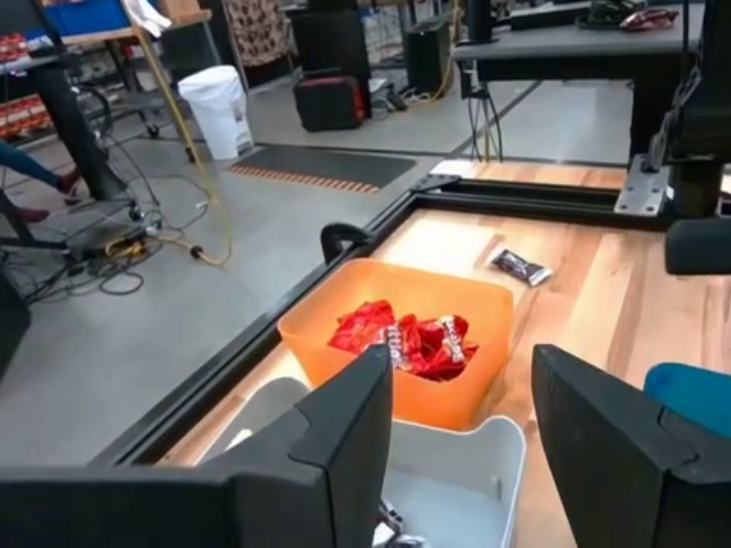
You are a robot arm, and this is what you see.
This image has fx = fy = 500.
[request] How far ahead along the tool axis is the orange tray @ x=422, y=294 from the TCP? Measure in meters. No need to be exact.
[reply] 0.36
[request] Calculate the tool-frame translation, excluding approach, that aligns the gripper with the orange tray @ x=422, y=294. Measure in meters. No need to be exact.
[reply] 0.01 left; 0.13 down
